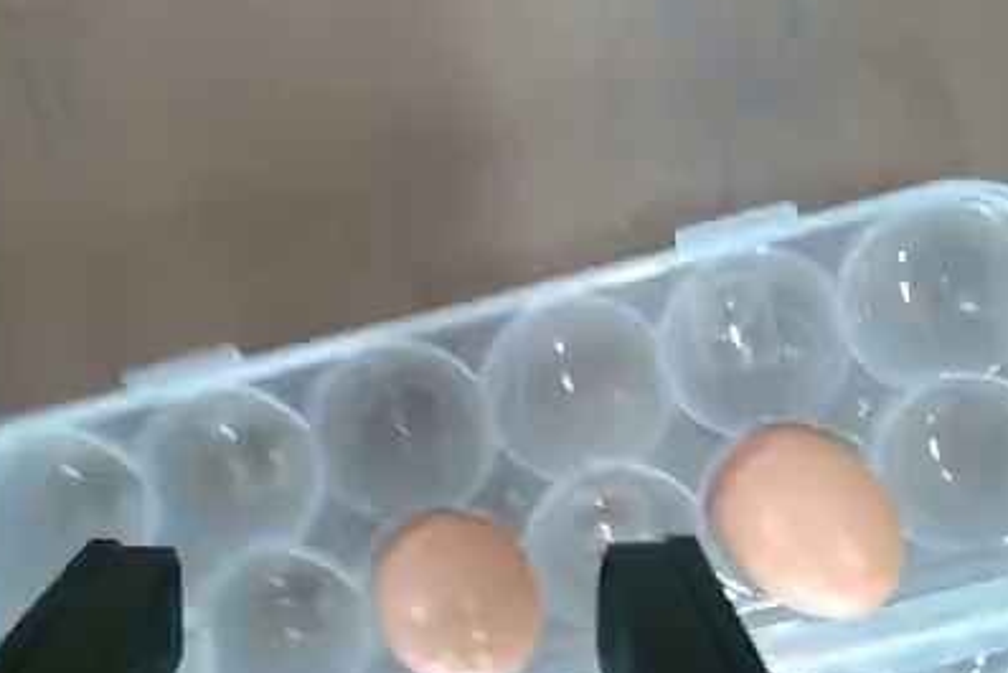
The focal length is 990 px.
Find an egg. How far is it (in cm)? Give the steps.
Pixel: (798, 509)
Edge pixels: (745, 572), (873, 476)
Size in the image = sqrt((873 - 745)**2 + (572 - 476)**2) = 160 px
Physical size ~ 4.0 cm
Distance from the camera = focal length * physical size / size in the image = 990 * 4.0 / 160 = 24.8 cm
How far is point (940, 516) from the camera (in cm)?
26.6
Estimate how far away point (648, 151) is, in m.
0.272
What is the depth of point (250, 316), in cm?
28.1
